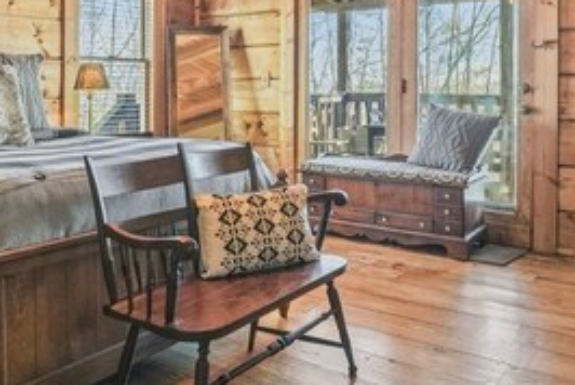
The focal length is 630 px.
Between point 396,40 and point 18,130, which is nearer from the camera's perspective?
point 18,130

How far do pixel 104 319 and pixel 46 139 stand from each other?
4.96ft

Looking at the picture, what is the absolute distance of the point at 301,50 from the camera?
17.2 feet

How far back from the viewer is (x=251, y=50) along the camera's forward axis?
551 centimetres

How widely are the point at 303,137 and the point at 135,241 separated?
11.8ft

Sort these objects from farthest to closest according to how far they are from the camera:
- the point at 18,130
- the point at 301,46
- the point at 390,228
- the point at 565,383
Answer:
the point at 301,46 > the point at 390,228 > the point at 18,130 > the point at 565,383

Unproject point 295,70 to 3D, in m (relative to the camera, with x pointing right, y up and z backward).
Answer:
(0.06, 1.05, -5.27)

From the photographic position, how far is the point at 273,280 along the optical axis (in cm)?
224

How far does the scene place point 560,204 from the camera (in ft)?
14.2

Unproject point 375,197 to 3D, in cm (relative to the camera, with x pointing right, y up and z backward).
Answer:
(59, -1, -447)

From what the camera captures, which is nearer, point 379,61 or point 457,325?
point 457,325

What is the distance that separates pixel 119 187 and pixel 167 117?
3.45 metres

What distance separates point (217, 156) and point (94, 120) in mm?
2730

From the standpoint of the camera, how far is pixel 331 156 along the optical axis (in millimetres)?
5087

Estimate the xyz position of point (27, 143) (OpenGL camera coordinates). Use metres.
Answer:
(-1.32, 0.25, -3.09)

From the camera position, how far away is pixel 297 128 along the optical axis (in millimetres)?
5359

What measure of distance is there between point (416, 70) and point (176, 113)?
80.3 inches

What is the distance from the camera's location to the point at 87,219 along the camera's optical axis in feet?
7.09

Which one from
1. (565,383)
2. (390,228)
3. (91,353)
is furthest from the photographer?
(390,228)

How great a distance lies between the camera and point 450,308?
3.35m

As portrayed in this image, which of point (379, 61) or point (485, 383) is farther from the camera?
point (379, 61)

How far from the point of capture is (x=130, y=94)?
5.14m

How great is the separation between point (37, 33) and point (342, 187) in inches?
96.2
